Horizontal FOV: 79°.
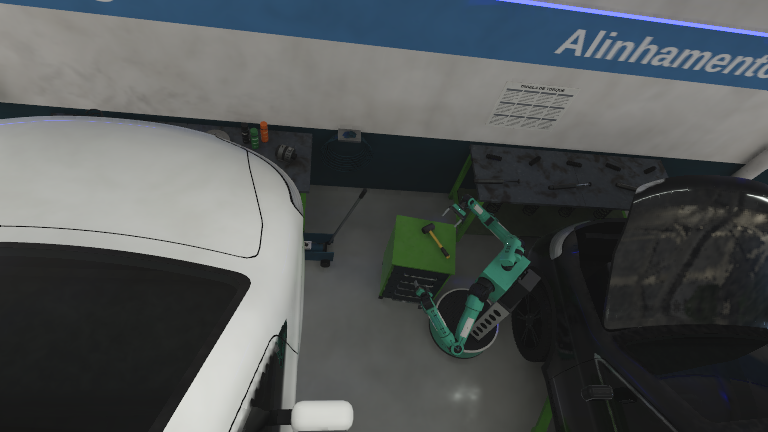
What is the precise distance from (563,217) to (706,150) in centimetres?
147.5

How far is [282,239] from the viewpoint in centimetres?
164.9

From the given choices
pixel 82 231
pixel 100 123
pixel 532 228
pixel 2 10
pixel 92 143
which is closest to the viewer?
pixel 82 231

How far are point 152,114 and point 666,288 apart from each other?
13.487 feet

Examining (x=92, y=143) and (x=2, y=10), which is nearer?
(x=92, y=143)

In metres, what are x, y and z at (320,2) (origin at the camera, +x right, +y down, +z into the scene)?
(-0.416, -1.398, 3.033)

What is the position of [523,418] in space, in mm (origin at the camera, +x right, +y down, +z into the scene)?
(1177, 1709, 3908)

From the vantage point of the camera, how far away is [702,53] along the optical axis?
351.6 cm

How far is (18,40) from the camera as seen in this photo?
319.1 centimetres

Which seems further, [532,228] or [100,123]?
[532,228]

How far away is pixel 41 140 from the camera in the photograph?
170.6 cm

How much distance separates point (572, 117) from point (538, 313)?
1732 millimetres

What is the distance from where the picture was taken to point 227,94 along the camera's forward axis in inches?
145.13

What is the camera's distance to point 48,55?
130.15 inches

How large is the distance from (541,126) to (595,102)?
470 mm

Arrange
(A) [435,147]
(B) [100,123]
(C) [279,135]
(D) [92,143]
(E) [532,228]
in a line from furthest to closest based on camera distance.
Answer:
(E) [532,228]
(A) [435,147]
(C) [279,135]
(B) [100,123]
(D) [92,143]

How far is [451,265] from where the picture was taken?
3.62 metres

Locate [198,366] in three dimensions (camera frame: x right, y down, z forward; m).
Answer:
(-0.433, 0.351, 1.080)

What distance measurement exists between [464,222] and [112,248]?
3415 mm

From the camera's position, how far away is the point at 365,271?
4.37 m

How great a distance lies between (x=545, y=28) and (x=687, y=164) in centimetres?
257.3

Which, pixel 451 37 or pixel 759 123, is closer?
pixel 451 37

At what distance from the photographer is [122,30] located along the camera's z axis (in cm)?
315.7
